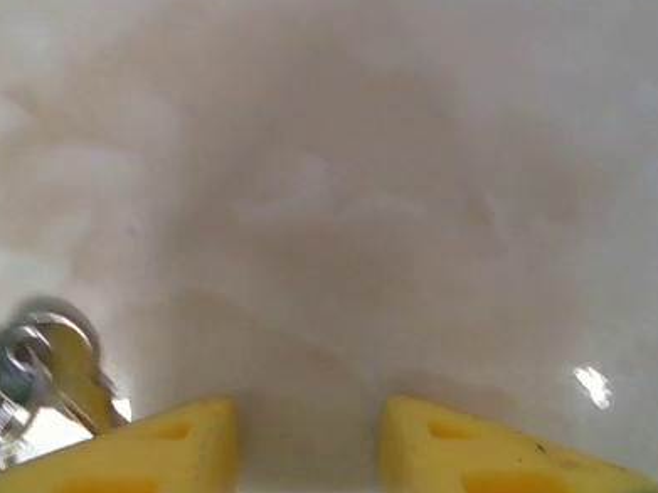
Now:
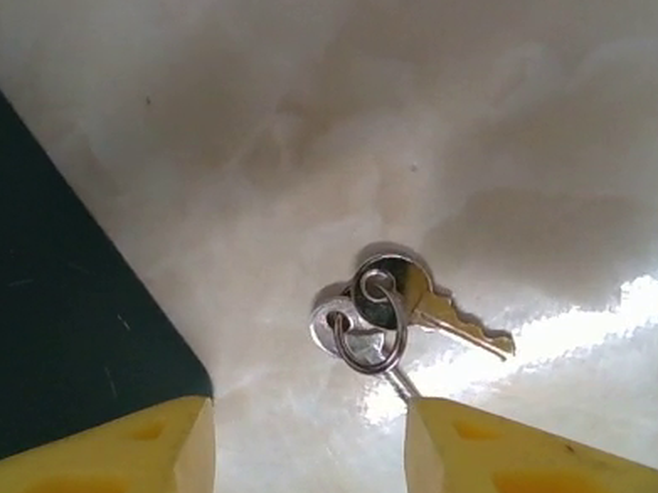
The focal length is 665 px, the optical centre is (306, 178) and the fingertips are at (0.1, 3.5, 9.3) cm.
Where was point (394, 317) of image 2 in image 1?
[29, 392]
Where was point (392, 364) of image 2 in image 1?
[5, 447]
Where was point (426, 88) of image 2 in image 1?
[187, 150]
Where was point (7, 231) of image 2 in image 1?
out of view
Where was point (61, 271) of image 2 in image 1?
out of view
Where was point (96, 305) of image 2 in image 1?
out of view
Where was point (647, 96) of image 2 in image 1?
[400, 263]
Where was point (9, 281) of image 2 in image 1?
out of view
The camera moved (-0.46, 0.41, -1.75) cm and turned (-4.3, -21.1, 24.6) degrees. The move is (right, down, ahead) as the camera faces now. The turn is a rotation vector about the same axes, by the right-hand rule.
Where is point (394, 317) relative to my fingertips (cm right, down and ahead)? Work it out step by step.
Match in image 1: (29, 392)
Lens distortion: small
With the camera's turn undone = (29, 392) rotated by (4.3, 21.1, -24.6) degrees = (378, 367)
Shift in y = 367 − 317 = 50 px
Pixels from centre = 367 − 178 = 189 px
Depth = (focal length × move down − pixels from centre × move ahead) / shift = (665 × 0.41 − 189 × (-1.75)) / 50 = (272.65 − (-330.75)) / 50 = 603.4 / 50 = 12.1 cm
Right of the camera = (x − centre x) × depth / focal length = (394 − 306) × 12.1 / 665 = 1.6 cm
Down from the camera = (y − centre y) × depth / focal length = (317 − 178) × 12.1 / 665 = 2.5 cm
From the fingertips = (right, down, depth) − fingertips = (1.6, 2.5, 12.1) − (0.1, 3.5, 9.3) = (1.5, -1.0, 2.8) cm
Between the fingers? no
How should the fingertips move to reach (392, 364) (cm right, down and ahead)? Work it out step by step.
Match in image 1: (5, 447)
Lens distortion: small
With the camera's turn undone = (5, 447) rotated by (4.3, 21.1, -24.6) degrees = (379, 419)
Shift in y = 419 − 364 = 55 px
Pixels from centre = 419 − 178 = 241 px
Depth = (focal length × move down − pixels from centre × move ahead) / shift = (665 × 0.41 − 241 × (-1.75)) / 55 = (272.65 − (-421.75)) / 55 = 694.4 / 55 = 12.6 cm
Right of the camera = (x − centre x) × depth / focal length = (392 − 306) × 12.6 / 665 = 1.6 cm
Down from the camera = (y − centre y) × depth / focal length = (364 − 178) × 12.6 / 665 = 3.5 cm
From the fingertips = (right, down, depth) − fingertips = (1.6, 3.5, 12.6) − (0.1, 3.5, 9.3) = (1.5, 0.0, 3.3) cm
Between the fingers? no
